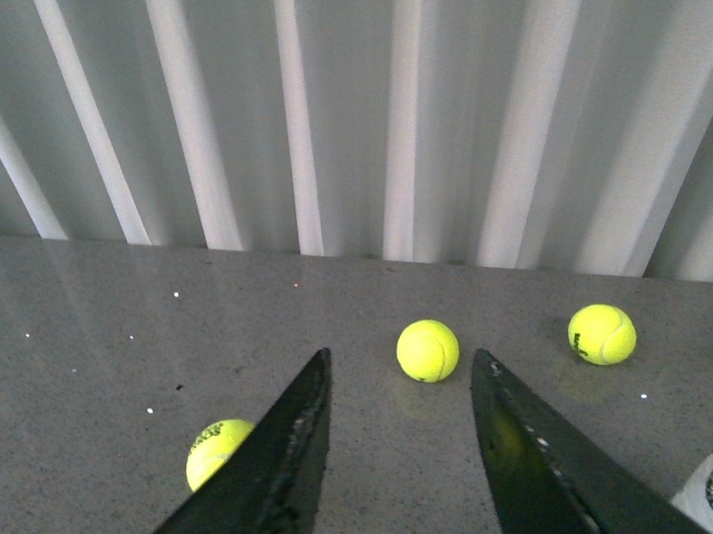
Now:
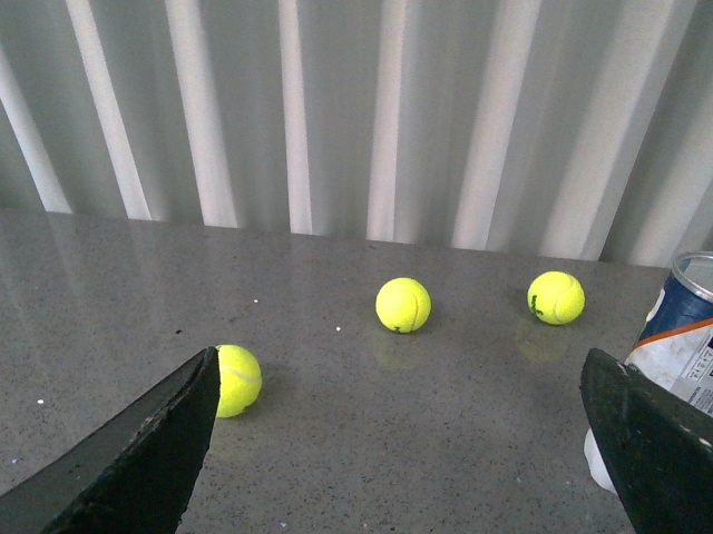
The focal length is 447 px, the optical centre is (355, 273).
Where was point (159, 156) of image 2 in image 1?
[155, 175]
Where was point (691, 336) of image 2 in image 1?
out of view
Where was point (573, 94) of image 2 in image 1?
[618, 93]
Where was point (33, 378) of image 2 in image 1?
[20, 455]
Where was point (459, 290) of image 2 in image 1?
[489, 321]
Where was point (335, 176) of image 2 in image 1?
[347, 193]
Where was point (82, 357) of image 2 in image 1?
[74, 425]
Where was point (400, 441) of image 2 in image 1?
[431, 530]
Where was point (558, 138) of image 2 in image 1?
[599, 144]
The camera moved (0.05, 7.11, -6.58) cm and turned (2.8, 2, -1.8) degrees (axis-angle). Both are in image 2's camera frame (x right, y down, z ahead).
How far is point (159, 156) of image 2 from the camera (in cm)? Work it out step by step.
Match in image 1: (155, 175)
Lens distortion: small
With the camera's turn undone = (155, 175) rotated by (-2.8, -2, 1.8) degrees = (141, 190)
Disparity in y = 190 − 156 = 34 px
Pixels from centre = 190 − 273 = -83 px
Depth = (focal length × move down − pixels from centre × move ahead) / disparity = (447 × 7.11 − (-83) × (-6.58)) / 34 = (3178.17 − 546.14) / 34 = 2632.03 / 34 = 77.4 cm
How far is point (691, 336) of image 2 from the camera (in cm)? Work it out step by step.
Match in image 1: out of view, so can't triangulate
Estimated depth ≈ 29.2 cm
